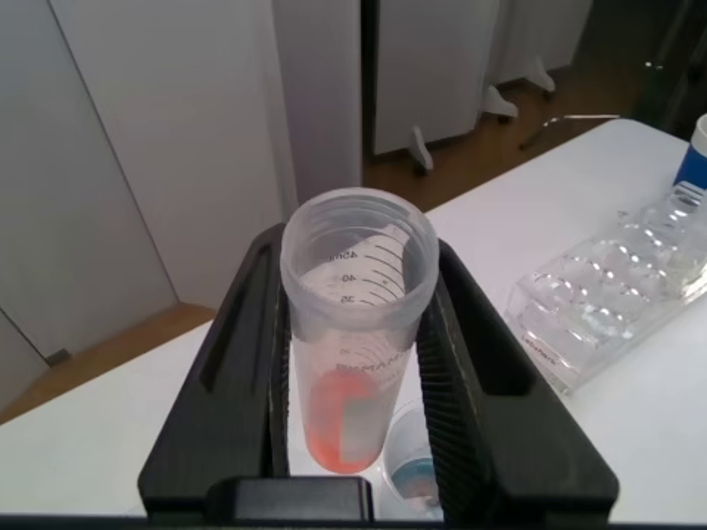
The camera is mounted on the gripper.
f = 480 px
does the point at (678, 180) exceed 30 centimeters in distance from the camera yes
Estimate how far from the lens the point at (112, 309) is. 128.8 centimeters
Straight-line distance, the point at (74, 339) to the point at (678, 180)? 137.9 centimeters
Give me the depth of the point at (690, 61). 116.7 centimeters
